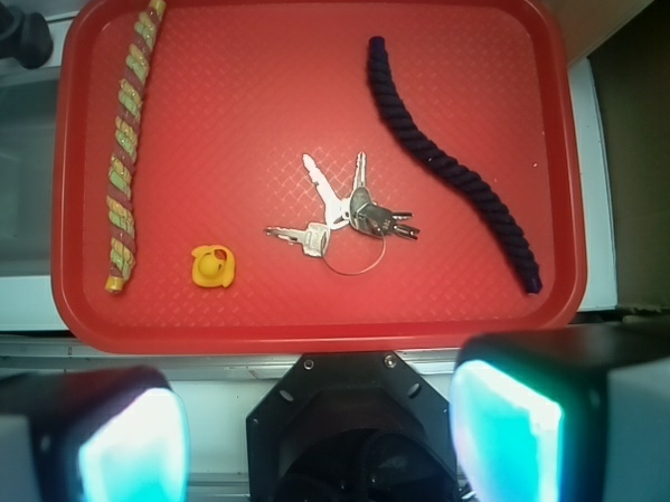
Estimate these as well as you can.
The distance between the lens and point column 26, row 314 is 0.272 m.
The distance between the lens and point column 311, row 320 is 0.281 m.
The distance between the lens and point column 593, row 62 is 0.318 m.
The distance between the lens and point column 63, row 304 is 0.261 m.
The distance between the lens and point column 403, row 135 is 0.289 m.
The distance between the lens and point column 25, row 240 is 0.277 m.
